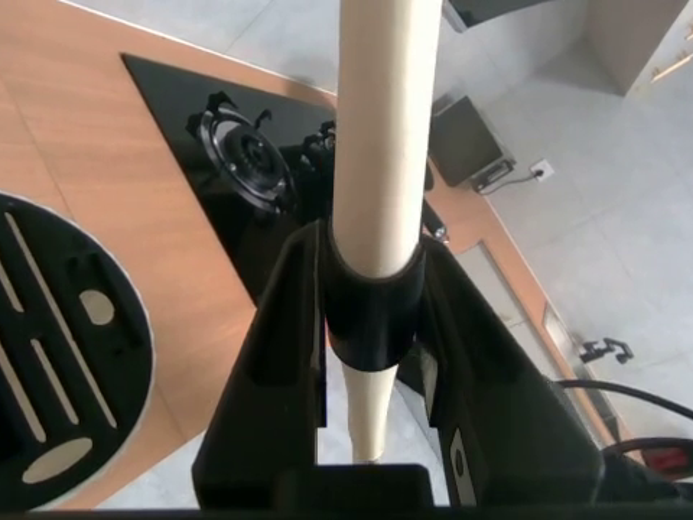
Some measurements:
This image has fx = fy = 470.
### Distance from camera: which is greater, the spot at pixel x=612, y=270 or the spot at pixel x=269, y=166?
The spot at pixel x=612, y=270.

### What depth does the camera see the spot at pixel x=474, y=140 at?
About 168.9 cm.

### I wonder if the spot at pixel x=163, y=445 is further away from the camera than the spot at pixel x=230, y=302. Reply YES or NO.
NO.

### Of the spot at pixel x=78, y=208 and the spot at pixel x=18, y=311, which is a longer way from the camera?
The spot at pixel x=78, y=208.

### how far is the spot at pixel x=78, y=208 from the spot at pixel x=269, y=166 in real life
About 38.6 cm.

